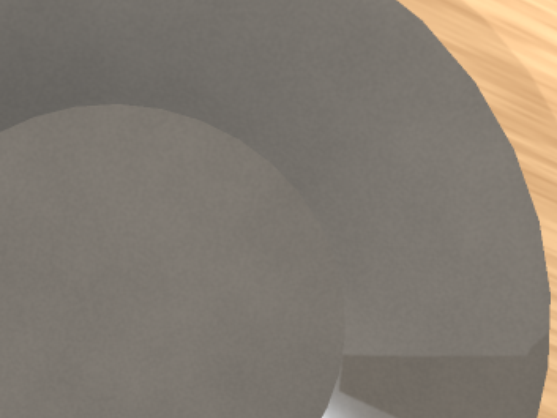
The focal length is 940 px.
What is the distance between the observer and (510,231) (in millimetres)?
157

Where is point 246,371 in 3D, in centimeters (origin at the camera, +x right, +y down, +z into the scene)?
(-0.6, 3.0, 17.1)

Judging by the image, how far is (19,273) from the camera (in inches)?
6.42

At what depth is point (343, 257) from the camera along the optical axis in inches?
6.61

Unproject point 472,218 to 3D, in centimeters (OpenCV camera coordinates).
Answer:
(3.2, 0.2, 15.8)

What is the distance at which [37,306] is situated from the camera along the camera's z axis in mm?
165

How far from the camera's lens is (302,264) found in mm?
168

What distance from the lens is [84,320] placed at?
6.54 inches

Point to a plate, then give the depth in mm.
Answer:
[109,265], 165 mm

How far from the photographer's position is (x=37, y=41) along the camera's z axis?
149 mm

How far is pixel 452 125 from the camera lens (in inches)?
6.03
